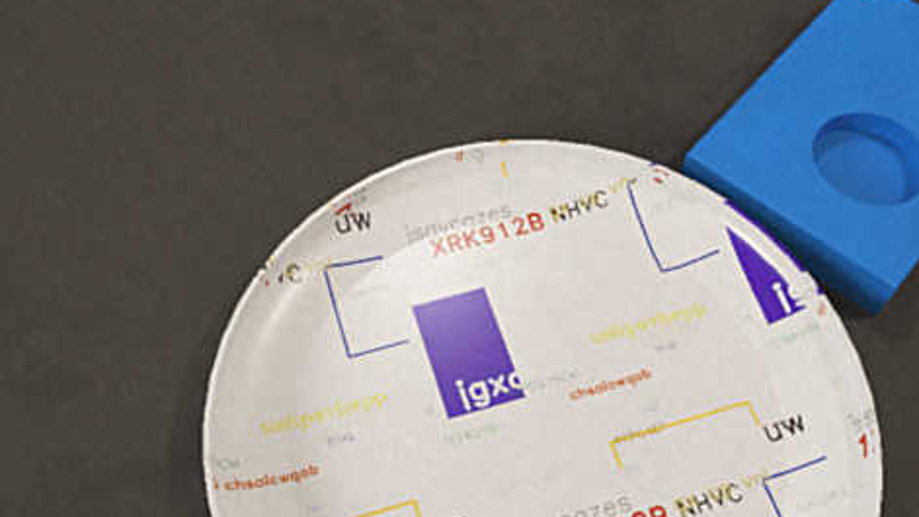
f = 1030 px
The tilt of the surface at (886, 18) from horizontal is 0°.
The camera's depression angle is 59°.
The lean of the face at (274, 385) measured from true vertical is 72°.
